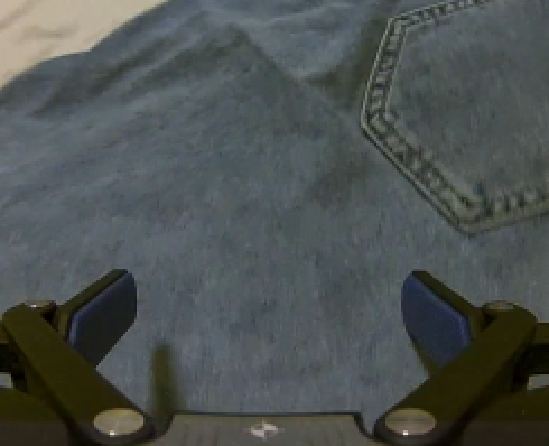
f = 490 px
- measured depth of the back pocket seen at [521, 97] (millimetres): 169
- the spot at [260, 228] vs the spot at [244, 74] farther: spot at [244, 74]
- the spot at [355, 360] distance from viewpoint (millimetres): 152
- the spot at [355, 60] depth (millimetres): 204
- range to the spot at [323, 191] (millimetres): 183
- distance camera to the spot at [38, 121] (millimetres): 246
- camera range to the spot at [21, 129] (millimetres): 245
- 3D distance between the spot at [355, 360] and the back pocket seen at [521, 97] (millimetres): 116
